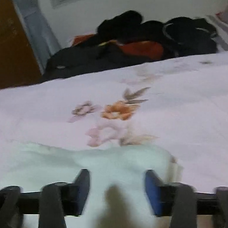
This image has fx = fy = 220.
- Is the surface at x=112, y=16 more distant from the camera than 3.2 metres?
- no
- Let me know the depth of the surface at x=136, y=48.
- 109.6 centimetres or so.
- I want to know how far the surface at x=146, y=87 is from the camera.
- I'd say 40.2 centimetres.
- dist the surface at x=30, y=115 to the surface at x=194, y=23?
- That's roughly 101.7 centimetres.
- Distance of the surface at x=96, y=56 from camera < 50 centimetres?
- no
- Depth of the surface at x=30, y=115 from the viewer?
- 44.8 centimetres, roughly.
